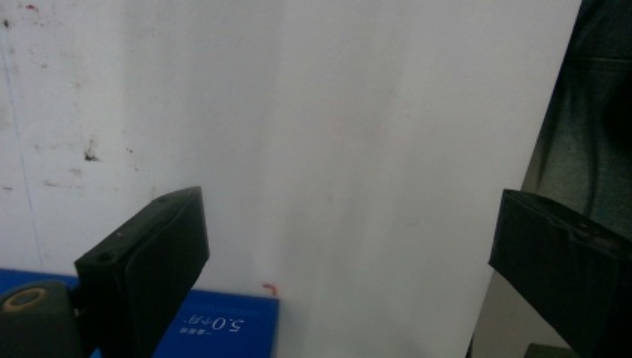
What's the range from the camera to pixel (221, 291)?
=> 0.216 metres
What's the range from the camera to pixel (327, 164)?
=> 0.188 metres
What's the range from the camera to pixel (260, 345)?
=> 0.177 metres
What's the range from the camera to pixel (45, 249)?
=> 0.207 metres
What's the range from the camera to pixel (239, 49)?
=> 0.169 metres
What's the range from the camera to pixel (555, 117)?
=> 0.316 metres
